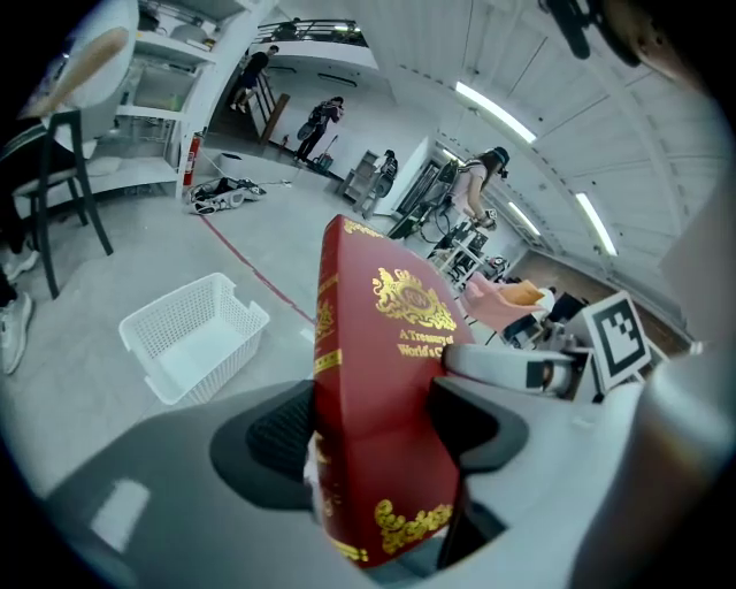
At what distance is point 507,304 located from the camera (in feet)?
4.651

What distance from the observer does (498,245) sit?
469.3 cm

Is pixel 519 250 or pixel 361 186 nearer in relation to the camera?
pixel 361 186

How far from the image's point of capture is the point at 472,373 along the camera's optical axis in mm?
116

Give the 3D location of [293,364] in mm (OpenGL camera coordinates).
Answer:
(-309, -279, -607)

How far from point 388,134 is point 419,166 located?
1.613 m

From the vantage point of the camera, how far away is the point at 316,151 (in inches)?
140.25

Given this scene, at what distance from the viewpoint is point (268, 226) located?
1.178 metres

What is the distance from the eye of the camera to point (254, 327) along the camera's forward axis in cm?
48.8

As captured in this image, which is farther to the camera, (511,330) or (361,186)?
(361,186)

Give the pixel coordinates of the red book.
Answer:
(385,379)

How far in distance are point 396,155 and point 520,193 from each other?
3296 mm

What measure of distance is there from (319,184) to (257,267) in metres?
2.986

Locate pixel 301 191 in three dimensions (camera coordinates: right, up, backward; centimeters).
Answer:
(-111.7, 156.2, -235.8)

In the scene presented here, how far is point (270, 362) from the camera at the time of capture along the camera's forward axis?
1.822ft

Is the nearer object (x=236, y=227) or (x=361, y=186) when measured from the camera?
(x=236, y=227)

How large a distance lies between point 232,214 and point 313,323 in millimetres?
1071

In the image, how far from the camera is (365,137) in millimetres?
3259
